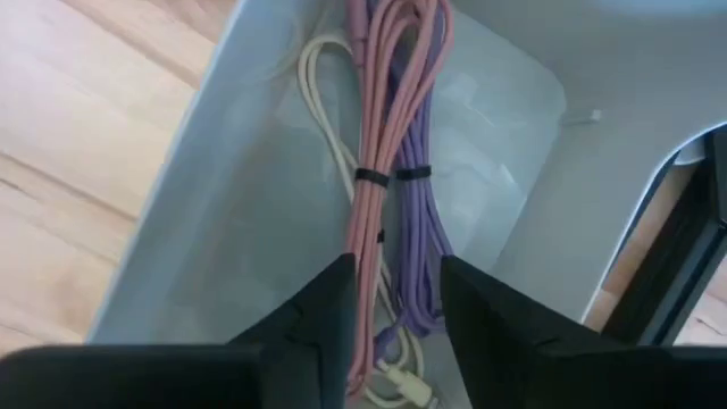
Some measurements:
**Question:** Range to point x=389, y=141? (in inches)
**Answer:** 5 in

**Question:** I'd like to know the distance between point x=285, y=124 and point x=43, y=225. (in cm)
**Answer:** 10 cm

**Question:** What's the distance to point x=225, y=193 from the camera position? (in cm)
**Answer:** 15 cm

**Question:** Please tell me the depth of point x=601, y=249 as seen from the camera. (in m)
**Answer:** 0.13 m

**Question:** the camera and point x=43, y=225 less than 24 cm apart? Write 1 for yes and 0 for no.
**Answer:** 1

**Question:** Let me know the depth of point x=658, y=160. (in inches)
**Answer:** 5 in

